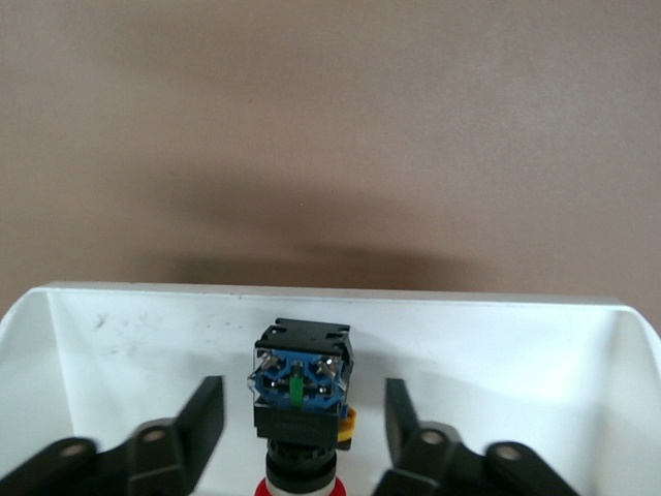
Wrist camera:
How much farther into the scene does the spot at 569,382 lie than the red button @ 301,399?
2.6 cm

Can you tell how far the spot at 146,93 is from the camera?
30.0 cm

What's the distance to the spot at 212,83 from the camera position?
29.2 cm

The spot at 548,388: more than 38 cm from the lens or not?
Nope

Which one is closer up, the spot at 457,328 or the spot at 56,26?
The spot at 457,328

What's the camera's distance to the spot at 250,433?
20.3 cm

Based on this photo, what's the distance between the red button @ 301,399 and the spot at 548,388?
11.2 cm

